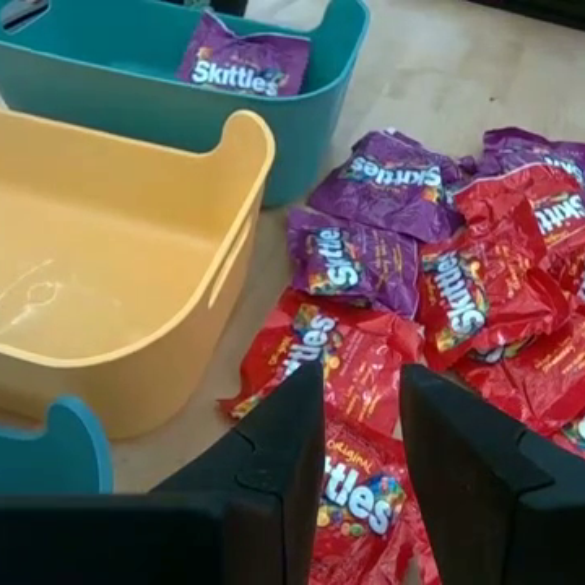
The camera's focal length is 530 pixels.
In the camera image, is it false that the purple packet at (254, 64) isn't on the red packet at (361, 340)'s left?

yes

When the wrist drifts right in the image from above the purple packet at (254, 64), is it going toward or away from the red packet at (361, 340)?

toward

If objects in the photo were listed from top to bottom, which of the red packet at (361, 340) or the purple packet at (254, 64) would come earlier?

the purple packet

